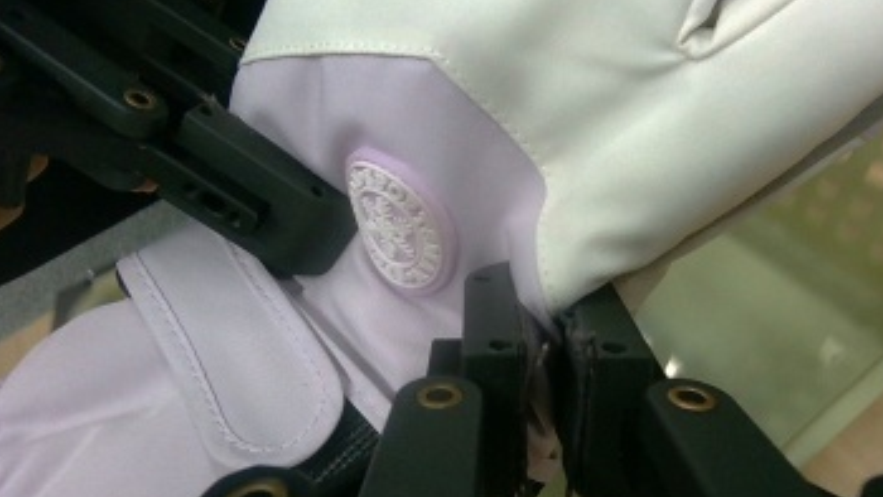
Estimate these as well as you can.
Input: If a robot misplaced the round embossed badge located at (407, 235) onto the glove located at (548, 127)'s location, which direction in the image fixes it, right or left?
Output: left
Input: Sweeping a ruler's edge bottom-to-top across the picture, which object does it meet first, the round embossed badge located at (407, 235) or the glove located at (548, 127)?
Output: the round embossed badge
